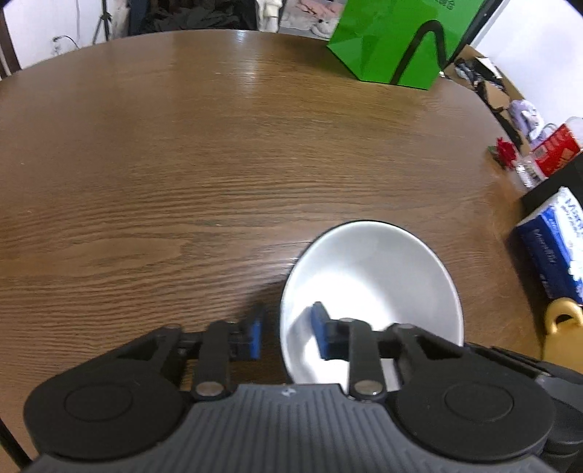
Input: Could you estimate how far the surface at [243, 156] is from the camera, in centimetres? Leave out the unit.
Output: 22.9
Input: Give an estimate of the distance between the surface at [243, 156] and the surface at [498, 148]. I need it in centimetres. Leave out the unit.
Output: 46.2
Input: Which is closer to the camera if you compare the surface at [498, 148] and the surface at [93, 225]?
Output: surface at [93, 225]
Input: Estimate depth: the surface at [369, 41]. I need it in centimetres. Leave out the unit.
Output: 29.2
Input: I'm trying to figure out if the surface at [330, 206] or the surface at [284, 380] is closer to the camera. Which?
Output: surface at [284, 380]
